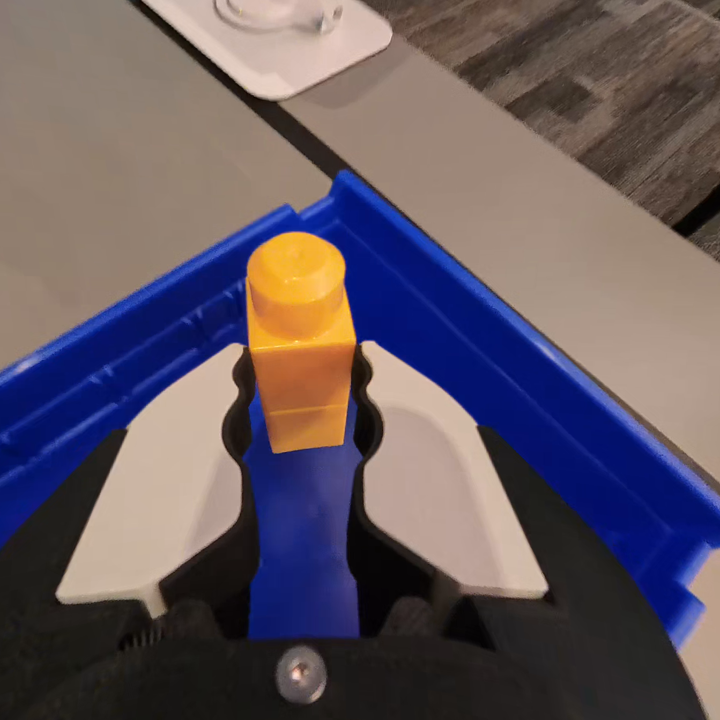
How far is pixel x=231, y=173 away from pixel x=175, y=487? Report lengths in m. 0.314
Find which of pixel x=231, y=173 and pixel x=353, y=183 lies farther from the camera. pixel x=231, y=173
For the log: distance between pixel x=410, y=317 and pixel x=353, y=183? Report lengths in m. 0.072
Compare pixel x=340, y=276 with pixel x=410, y=317: which one is closer to the camera? pixel x=340, y=276
Depth estimate for pixel x=175, y=487, please. Report lengths in m. 0.075
